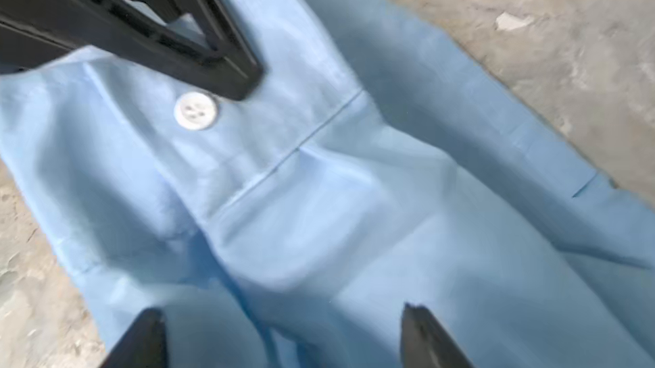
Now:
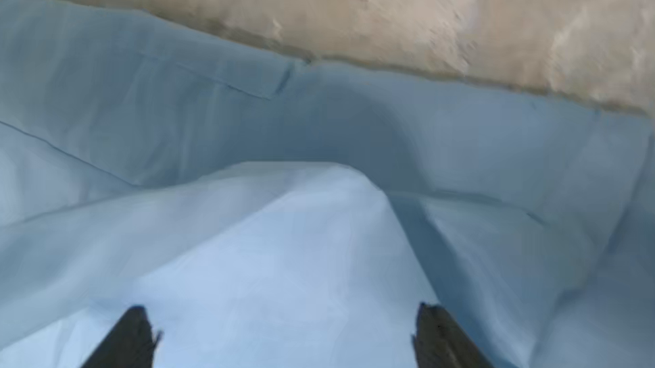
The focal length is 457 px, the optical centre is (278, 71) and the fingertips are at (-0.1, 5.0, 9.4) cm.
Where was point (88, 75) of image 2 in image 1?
[380, 60]
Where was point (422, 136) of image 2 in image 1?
out of view
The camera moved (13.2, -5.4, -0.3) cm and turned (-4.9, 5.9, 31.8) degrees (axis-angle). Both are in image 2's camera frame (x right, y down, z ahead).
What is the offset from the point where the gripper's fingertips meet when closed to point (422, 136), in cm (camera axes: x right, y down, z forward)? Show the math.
Match in image 1: out of view, so can't triangulate
Estimated depth: about 22.8 cm
Right of the camera: about 7.1 cm
Down from the camera: about 3.1 cm
Offset = (right, down, depth) - fingertips = (7.1, 3.1, 22.8) - (-0.1, 5.0, 9.4) = (7.2, -1.9, 13.4) cm
Would closing now pinch that exact spot? no
